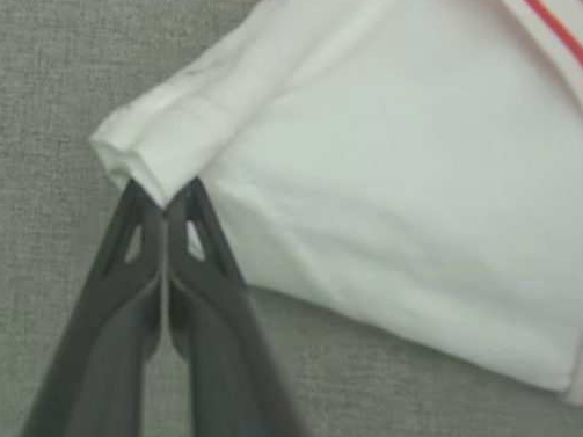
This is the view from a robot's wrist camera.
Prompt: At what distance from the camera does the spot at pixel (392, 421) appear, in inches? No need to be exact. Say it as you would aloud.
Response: six inches

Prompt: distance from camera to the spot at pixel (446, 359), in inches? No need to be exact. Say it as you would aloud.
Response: seven inches

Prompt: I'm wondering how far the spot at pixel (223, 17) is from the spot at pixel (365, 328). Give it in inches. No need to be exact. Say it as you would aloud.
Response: four inches

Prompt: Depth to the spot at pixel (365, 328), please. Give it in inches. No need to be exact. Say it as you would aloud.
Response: six inches

